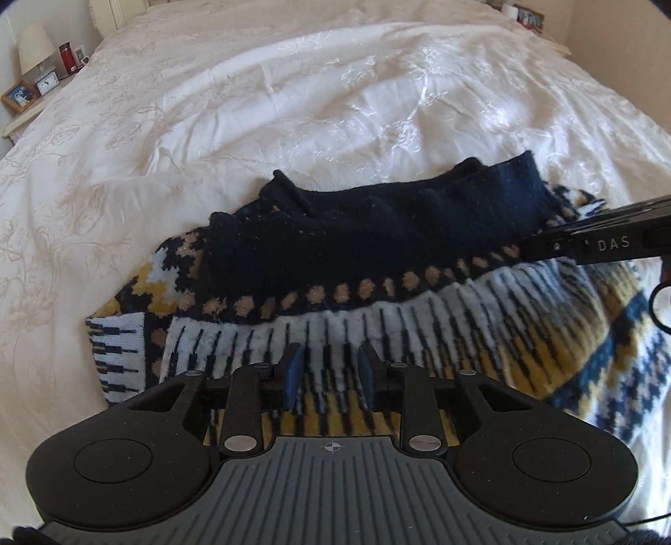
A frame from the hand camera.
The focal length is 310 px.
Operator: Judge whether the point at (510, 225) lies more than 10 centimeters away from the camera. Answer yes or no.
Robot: Yes.
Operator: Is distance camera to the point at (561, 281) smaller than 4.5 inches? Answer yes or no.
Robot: No.
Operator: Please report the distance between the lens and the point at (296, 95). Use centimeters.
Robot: Approx. 33.2 centimeters.
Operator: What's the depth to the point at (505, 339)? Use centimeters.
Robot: Approx. 16.0 centimeters.
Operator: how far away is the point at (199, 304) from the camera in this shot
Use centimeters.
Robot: Approx. 17.0 centimeters.
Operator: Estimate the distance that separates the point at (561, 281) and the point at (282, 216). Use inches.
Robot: Approx. 8.3 inches.
